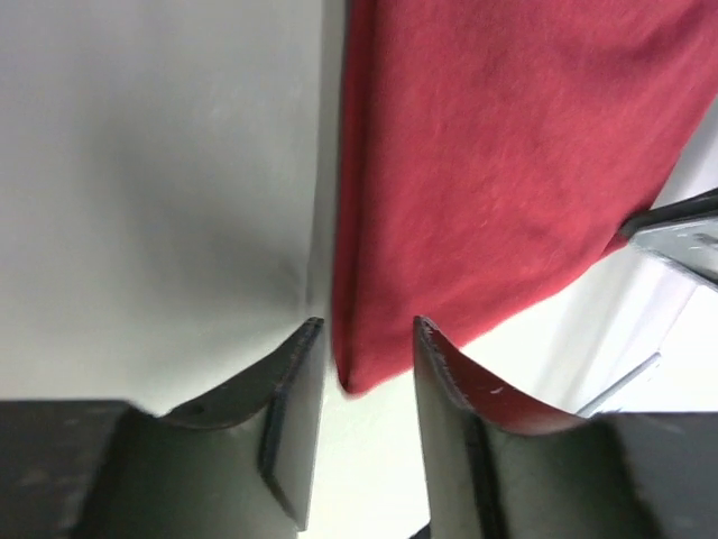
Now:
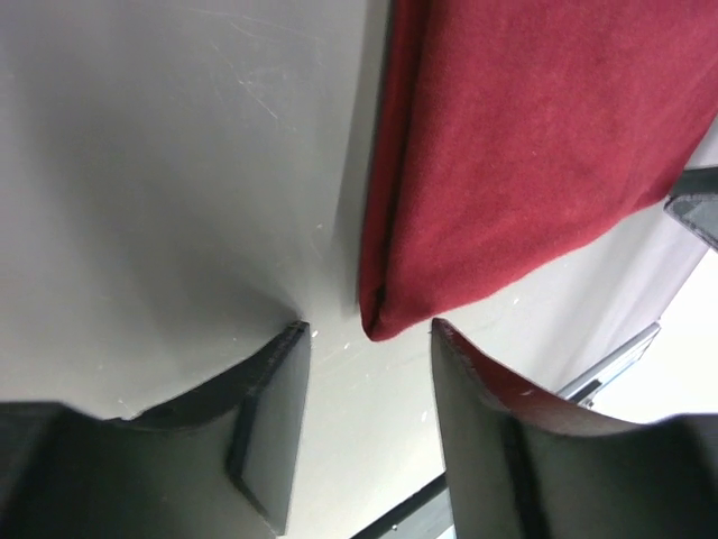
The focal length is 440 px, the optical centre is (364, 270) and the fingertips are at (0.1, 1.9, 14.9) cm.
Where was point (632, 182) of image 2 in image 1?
[593, 234]
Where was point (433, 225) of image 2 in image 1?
[391, 296]
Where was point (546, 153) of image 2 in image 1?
[497, 222]
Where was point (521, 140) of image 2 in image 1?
[469, 215]
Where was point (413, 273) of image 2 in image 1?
[377, 336]
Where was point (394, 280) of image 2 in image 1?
[360, 343]
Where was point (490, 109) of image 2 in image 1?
[435, 194]
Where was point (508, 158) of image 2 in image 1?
[459, 231]
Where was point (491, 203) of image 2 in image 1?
[447, 270]
